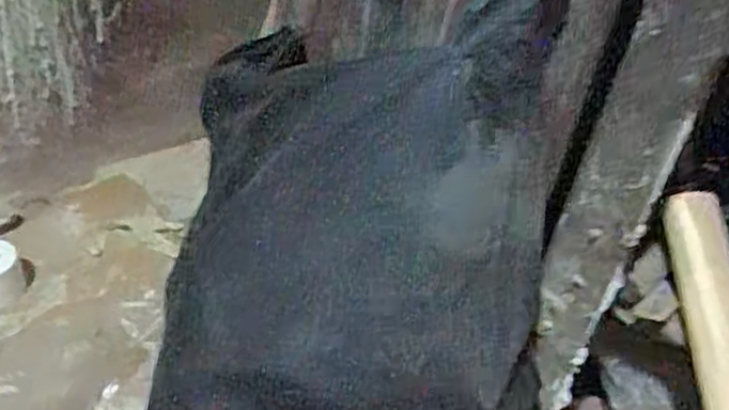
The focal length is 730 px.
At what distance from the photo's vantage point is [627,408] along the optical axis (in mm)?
630

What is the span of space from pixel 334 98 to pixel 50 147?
0.607 m

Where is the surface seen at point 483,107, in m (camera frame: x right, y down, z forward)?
(0.077, -0.063, 0.472)

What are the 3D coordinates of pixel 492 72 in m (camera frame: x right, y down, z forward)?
(0.080, -0.084, 0.459)

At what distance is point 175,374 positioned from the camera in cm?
52.2

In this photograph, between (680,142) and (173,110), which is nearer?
(680,142)

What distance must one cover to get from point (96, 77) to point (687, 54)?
77.4cm

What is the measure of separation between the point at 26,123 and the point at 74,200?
0.397 ft

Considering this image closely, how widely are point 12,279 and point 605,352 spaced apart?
0.661 m

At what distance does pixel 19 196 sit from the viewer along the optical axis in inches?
37.51

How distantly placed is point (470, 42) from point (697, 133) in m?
0.153

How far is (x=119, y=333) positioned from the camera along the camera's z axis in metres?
0.776

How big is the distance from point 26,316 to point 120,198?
9.58 inches

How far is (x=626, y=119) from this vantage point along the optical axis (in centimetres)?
47.2

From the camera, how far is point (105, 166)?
1.042 m

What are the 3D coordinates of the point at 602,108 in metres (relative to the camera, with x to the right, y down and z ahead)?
(0.160, -0.065, 0.495)

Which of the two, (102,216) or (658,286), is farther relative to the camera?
(102,216)

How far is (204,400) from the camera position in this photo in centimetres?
50.6

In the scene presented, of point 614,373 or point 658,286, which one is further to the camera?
point 614,373

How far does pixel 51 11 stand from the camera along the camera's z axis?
88.0 cm

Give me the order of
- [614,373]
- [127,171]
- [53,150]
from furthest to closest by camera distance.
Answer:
[127,171], [53,150], [614,373]

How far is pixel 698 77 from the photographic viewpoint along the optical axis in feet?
1.396

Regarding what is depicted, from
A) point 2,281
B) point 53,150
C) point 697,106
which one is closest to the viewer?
point 697,106
